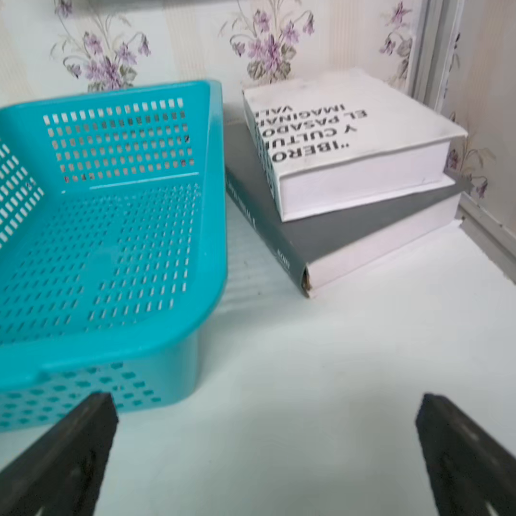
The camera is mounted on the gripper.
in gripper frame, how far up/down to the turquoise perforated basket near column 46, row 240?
Down by 7.3 centimetres
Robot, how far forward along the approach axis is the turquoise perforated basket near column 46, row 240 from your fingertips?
23.0 centimetres
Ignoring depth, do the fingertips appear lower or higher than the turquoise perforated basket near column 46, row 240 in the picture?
Lower
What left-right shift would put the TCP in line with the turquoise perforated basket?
Left by 22.5 centimetres
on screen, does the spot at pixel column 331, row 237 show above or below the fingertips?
Above
